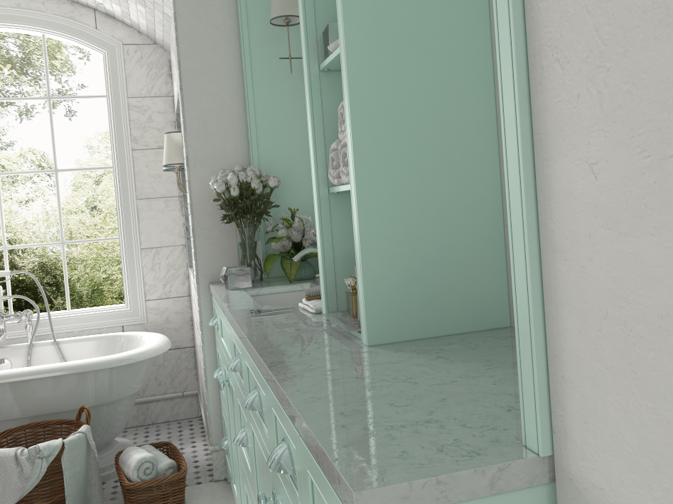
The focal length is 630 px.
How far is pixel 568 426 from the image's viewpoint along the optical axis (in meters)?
0.91

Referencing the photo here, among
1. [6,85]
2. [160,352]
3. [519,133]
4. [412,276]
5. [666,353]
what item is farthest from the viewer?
[6,85]

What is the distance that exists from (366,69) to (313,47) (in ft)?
1.57

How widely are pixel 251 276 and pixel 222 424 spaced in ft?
2.91

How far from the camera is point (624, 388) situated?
79cm

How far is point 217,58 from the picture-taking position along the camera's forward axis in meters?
3.52

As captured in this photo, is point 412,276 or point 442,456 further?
point 412,276

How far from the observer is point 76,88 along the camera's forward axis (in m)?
9.13

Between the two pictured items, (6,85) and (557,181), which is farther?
(6,85)

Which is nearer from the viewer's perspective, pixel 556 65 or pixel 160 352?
pixel 556 65

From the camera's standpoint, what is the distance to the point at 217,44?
3.52m

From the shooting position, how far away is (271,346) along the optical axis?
1.83 m

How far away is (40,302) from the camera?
9168 millimetres

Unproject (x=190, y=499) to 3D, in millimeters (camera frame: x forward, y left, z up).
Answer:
(3456, 789, -1338)

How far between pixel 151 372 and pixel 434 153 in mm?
3570

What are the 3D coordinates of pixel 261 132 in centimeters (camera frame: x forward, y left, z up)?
(355, 43, 68)

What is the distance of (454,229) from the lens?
178 cm

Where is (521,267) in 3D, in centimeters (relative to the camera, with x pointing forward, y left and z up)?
(95, -28, -2)

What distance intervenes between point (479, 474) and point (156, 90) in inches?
167

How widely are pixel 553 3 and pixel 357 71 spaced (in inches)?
35.2

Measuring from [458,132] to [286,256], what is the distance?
185 cm

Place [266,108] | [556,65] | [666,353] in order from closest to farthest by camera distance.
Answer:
[666,353] < [556,65] < [266,108]

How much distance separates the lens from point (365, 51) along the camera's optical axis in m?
1.69
